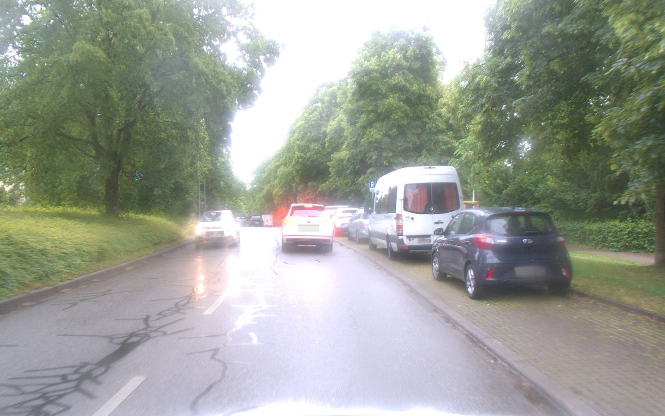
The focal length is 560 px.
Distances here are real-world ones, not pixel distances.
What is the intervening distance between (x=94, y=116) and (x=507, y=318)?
18.3 meters

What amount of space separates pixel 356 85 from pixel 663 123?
33685 millimetres

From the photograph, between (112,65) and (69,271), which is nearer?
(69,271)

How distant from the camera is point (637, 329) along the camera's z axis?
6.92 meters

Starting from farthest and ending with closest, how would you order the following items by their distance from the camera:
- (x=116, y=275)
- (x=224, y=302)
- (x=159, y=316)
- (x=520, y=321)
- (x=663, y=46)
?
(x=116, y=275), (x=224, y=302), (x=159, y=316), (x=520, y=321), (x=663, y=46)

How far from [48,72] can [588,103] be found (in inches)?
621

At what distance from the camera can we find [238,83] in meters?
20.5

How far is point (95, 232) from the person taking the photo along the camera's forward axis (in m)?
16.4

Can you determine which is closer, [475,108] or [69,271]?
[69,271]

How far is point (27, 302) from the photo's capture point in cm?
979

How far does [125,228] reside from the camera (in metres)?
20.2

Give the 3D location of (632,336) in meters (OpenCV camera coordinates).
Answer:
(3.48, 1.48, 6.61)

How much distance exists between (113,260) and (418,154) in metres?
30.8

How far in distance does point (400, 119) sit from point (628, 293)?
2890cm

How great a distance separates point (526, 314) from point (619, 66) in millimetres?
3427

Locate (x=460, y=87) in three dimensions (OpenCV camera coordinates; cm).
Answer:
(323, -295, 1476)

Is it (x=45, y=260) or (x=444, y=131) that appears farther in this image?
(x=444, y=131)

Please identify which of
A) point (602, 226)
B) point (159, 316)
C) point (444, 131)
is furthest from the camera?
point (444, 131)

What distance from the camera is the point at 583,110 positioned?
51.3ft

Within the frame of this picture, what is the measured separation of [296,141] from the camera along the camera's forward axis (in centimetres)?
6485

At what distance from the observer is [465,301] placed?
30.3 feet

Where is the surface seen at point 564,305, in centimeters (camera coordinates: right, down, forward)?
(352, 149, 869)

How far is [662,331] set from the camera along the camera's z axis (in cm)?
680
